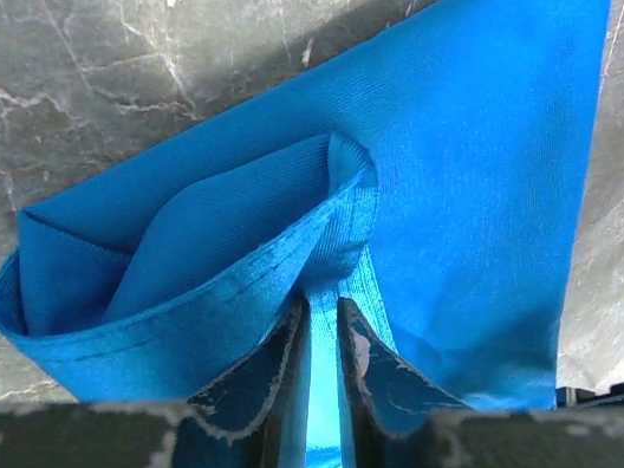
With the point at (21, 131) set to zero depth, the point at (379, 229) sits at 0.056 m.
The point at (293, 384) is at a depth of 0.086 m.
The range offset of the point at (446, 103) beyond the point at (155, 57) is 0.040 m.
The point at (77, 391) lies at roughly 0.102 m from the camera.
Seen from the camera, the point at (59, 24) lies at a depth of 0.084 m.
The vector from the point at (21, 131) to the point at (77, 391) has a length of 0.051 m.
